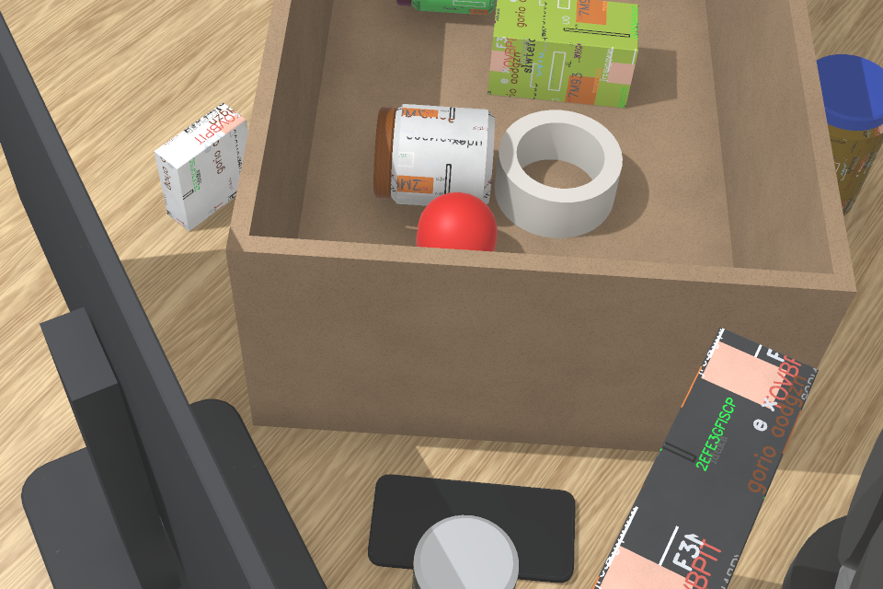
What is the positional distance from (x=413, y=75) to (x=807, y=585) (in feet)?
1.944

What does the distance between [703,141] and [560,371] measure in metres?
0.373

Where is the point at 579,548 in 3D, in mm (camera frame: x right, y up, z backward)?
(101, -186, -928)

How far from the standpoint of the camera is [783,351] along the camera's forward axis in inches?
33.78

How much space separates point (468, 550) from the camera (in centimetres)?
79.2

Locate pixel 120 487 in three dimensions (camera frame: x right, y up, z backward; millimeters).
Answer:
(-190, -114, -749)

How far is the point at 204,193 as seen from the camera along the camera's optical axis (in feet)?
3.510

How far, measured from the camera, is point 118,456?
0.722m

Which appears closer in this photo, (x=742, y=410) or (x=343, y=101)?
(x=742, y=410)

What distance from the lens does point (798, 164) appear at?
90.4cm

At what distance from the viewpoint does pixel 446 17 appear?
125.3cm

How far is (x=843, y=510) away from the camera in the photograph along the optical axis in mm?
955

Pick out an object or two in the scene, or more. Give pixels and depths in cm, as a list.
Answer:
- phone [505,505]: 93.7 cm
- jar [432,153]: 104.4 cm

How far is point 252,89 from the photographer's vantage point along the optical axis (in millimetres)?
1188

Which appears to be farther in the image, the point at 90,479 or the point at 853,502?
the point at 90,479

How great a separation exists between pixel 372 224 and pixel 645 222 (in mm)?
238

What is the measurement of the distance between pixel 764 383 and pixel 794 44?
36.6cm

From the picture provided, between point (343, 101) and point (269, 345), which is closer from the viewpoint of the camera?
point (269, 345)
